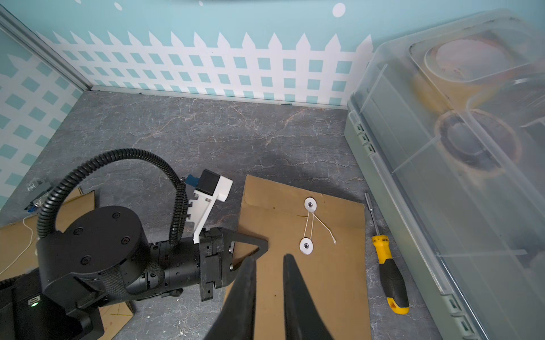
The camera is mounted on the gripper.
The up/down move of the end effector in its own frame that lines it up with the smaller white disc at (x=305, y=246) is 18.0 cm down.
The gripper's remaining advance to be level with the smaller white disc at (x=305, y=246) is 17.7 cm.
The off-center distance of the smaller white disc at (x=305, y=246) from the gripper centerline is 6.3 cm to the right.
